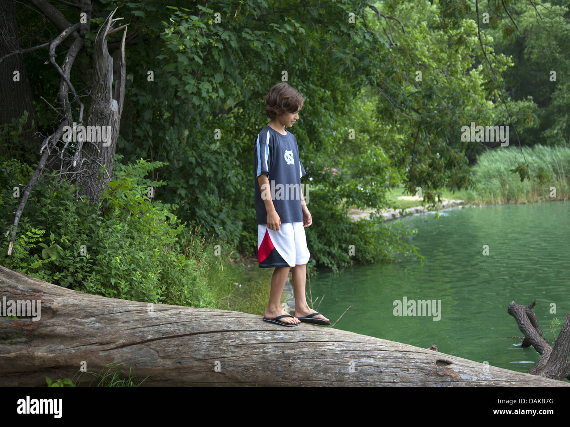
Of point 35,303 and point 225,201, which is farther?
point 225,201

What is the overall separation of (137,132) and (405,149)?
602 centimetres

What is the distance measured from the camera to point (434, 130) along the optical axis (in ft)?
35.3

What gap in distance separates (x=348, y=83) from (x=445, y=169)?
386 centimetres

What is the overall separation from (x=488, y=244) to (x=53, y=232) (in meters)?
13.8

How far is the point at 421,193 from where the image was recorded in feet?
40.4

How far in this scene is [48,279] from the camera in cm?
569

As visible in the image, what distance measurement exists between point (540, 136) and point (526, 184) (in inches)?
688

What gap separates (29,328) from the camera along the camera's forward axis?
4.50 m

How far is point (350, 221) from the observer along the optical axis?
14437mm

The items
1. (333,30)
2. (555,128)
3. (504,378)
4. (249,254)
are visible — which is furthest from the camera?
(555,128)

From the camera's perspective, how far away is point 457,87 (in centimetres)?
1809

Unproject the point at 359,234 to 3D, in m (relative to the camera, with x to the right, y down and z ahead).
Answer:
(2.05, 0.58, 14.43)

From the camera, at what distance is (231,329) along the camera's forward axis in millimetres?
4418

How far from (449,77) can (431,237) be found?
227 inches

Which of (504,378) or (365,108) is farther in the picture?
(365,108)

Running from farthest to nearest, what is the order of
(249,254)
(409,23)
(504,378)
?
1. (409,23)
2. (249,254)
3. (504,378)

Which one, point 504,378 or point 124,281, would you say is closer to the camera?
point 504,378

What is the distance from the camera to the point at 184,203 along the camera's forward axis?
9930mm

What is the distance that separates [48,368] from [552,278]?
35.1 ft

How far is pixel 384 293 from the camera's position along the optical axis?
11358 millimetres

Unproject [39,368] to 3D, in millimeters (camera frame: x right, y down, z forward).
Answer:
(-2084, 1313, 4450)

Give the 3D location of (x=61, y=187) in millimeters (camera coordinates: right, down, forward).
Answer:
(-2686, -315, 6321)
